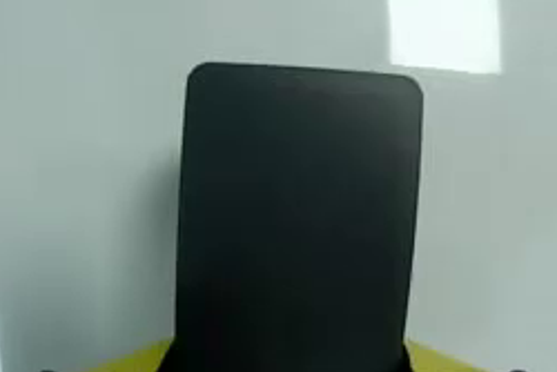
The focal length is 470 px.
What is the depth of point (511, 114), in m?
0.16
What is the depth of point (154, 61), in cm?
15.9
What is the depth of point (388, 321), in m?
0.09
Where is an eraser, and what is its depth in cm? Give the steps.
Location: (297, 292)
Opposite edges: (177, 294), (406, 310)
Span in pixels = sqrt((406 - 177)^2 + (310 - 294)^2) = 230 px
Actual span ≈ 4.6 cm
Depth = focal length * actual span / span in pixels = 470 * 4.6 / 230 = 9.4 cm
